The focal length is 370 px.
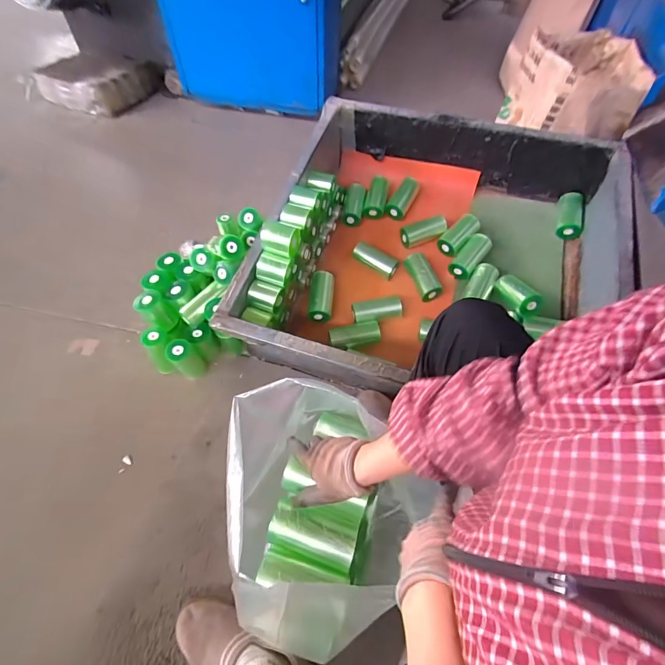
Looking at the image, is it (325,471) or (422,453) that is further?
(325,471)

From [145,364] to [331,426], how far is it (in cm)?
55.1

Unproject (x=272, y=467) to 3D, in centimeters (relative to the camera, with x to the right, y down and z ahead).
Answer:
(-9.7, 22.1, 60.6)

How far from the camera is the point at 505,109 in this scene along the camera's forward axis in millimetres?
1173

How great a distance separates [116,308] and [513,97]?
1.32 metres

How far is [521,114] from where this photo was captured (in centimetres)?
109.1

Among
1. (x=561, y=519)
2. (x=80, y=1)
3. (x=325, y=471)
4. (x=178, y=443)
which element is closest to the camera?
(x=561, y=519)

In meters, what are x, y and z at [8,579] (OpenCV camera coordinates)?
(-0.553, 0.422, 0.632)

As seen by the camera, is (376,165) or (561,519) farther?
(376,165)

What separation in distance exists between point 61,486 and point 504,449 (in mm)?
817

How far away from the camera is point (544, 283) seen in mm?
1062

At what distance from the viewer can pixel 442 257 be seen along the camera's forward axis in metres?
1.05

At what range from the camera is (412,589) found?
1.057 feet

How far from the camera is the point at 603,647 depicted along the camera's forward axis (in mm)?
152

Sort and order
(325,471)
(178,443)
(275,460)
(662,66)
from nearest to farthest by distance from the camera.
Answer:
1. (325,471)
2. (275,460)
3. (178,443)
4. (662,66)

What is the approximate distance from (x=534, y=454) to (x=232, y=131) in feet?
5.62

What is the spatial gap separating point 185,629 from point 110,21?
6.983 feet

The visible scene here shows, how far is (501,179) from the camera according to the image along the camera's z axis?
1092 mm

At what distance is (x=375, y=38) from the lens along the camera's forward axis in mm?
2239

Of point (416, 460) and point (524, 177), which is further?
point (524, 177)

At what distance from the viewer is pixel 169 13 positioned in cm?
143.4

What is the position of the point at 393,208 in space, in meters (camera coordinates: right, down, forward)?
(0.179, -0.363, 1.084)

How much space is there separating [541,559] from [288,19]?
178.6 centimetres
